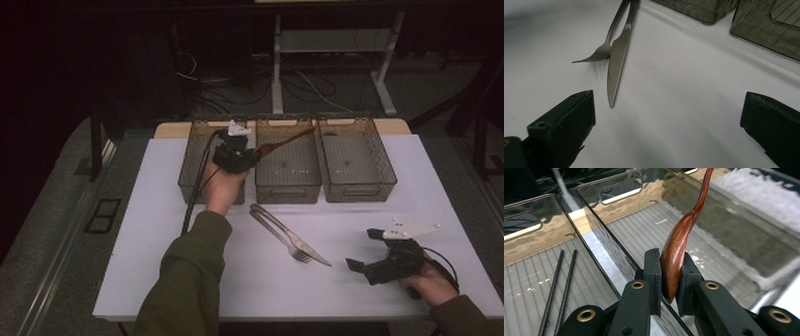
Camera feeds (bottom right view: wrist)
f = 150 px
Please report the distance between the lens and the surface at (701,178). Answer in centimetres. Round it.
39 cm

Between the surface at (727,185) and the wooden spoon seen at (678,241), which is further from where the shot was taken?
The surface at (727,185)

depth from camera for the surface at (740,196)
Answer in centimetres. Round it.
35 cm

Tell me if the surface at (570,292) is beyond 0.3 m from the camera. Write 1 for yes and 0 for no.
0

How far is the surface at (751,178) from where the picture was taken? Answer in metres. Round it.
0.32 m

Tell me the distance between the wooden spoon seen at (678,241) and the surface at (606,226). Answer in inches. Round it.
4 in

